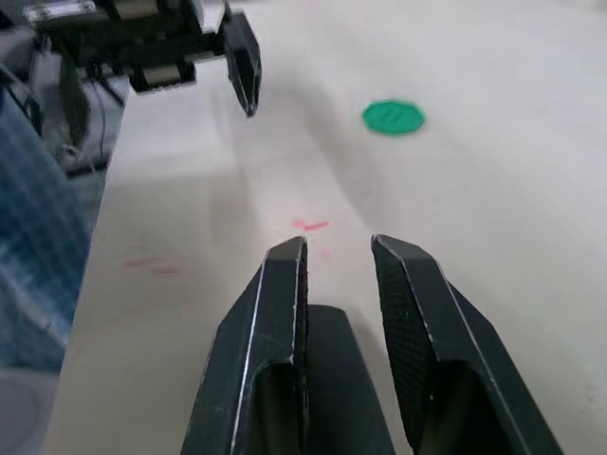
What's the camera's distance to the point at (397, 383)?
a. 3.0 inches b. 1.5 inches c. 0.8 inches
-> a.
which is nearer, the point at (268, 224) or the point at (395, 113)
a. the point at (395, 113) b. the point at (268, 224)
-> b.
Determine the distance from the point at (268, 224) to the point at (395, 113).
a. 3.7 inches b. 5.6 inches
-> b.
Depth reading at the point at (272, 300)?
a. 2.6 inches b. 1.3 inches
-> a.
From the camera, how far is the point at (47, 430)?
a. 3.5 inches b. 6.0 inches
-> b.
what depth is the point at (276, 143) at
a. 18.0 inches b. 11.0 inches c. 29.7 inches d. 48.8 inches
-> b.
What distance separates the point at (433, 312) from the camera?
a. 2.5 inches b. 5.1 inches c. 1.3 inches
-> a.
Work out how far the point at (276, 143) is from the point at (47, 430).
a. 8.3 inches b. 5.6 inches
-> a.
